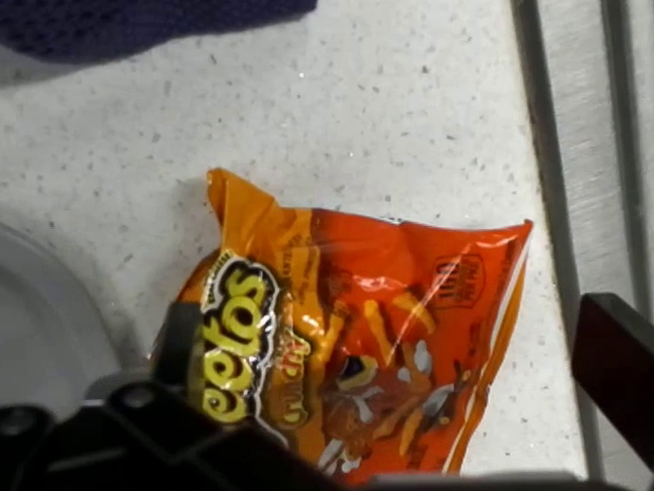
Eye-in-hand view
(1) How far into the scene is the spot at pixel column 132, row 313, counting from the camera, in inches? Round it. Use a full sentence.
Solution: The estimated depth of the spot at pixel column 132, row 313 from the camera is 9 inches.
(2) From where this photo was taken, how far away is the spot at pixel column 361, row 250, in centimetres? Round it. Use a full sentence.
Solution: The spot at pixel column 361, row 250 is at a depth of 22 centimetres.
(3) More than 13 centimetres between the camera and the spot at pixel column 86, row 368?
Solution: yes
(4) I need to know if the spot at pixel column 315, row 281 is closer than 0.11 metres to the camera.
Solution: no
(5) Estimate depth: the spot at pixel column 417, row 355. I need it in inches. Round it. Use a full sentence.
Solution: The estimated depth of the spot at pixel column 417, row 355 from the camera is 8 inches.
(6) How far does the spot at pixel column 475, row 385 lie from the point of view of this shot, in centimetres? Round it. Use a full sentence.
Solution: The estimated depth of the spot at pixel column 475, row 385 from the camera is 23 centimetres.
